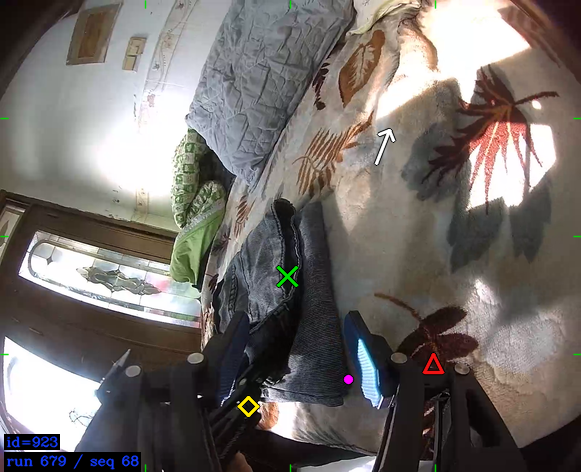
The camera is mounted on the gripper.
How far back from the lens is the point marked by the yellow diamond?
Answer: Its depth is about 5.2in.
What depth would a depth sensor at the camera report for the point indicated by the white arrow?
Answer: It's 6.3in away.
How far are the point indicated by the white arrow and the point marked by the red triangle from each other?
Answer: I get 7.2in.
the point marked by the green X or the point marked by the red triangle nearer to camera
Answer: the point marked by the red triangle
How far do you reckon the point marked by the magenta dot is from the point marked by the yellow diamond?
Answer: It comes to 3.0in.
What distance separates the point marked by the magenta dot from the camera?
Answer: It's roughly 5.9in from the lens.
